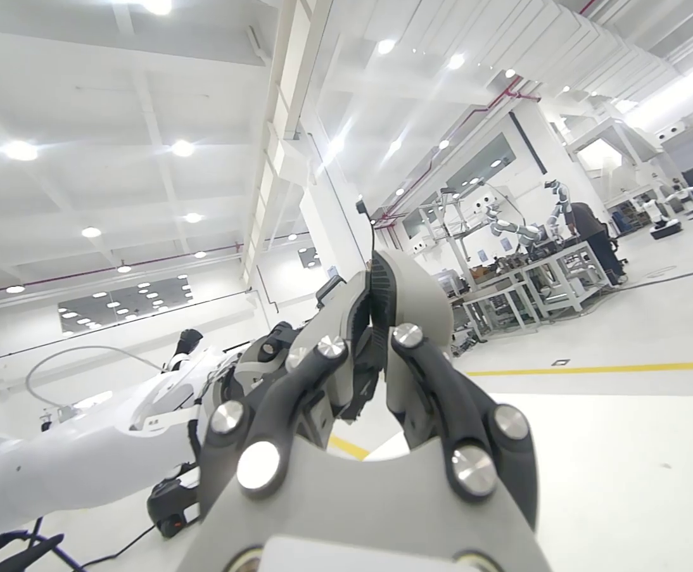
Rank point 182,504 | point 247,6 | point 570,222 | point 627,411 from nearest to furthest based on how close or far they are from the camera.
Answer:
point 627,411 < point 182,504 < point 247,6 < point 570,222

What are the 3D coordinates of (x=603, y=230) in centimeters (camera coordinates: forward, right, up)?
(350.3, 350.4, 75.1)

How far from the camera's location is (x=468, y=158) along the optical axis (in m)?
5.939

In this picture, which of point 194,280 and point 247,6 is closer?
point 247,6

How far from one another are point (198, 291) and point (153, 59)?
4.875m

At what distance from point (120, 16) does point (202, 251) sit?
4.708m

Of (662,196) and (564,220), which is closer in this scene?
(564,220)

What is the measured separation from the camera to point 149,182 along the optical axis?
432.9 centimetres

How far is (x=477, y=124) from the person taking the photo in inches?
199.82

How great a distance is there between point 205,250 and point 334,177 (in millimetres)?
4113

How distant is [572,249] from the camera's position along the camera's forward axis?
330.5 cm

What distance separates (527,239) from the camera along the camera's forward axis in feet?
11.819

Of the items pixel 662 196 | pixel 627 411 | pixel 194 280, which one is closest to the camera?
pixel 627 411

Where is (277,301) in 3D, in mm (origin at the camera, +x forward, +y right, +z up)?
(6783, -1572, -324)

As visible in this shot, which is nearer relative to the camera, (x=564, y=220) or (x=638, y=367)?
(x=638, y=367)

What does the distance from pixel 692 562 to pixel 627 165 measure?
274.85 inches

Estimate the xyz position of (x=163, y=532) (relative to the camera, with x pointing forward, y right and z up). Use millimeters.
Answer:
(2372, -1355, -1835)

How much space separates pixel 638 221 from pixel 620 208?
36.9cm

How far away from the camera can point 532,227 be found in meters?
3.501

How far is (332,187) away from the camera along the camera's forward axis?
12.890 ft

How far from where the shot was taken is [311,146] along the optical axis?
12.598ft

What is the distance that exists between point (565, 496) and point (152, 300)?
756.9 centimetres

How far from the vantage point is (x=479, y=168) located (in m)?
5.886
